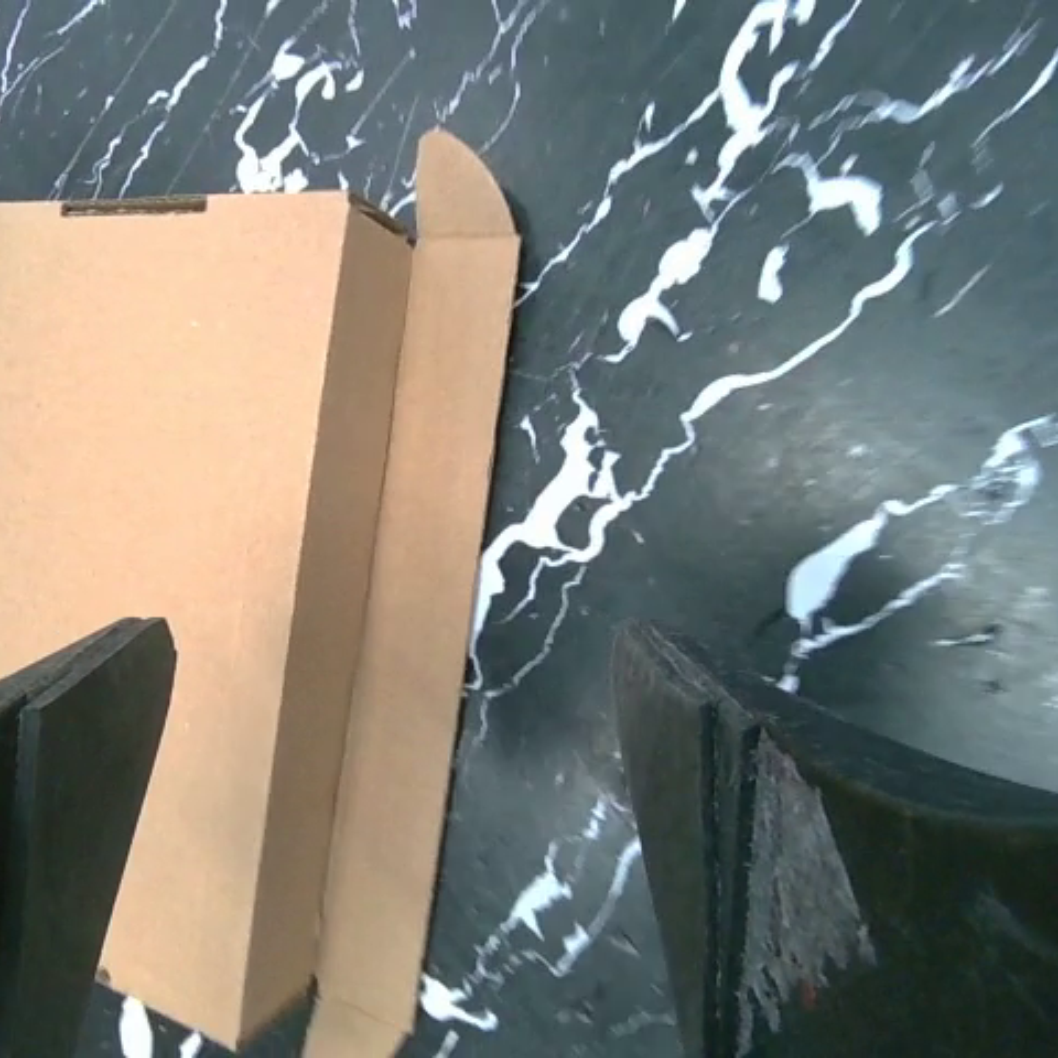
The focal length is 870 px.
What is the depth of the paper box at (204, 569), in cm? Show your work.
Real size ≈ 20.0 cm
Edge pixels: (157, 1009), (246, 194)
Apparent size = √((246 - 157)² + (1009 - 194)²) = 820 px
Distance from the camera = focal length × real size / apparent size = 870 × 20.0 / 820 = 21.2 cm
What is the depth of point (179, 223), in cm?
21.3
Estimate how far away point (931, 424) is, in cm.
17.3
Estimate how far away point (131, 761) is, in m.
0.126
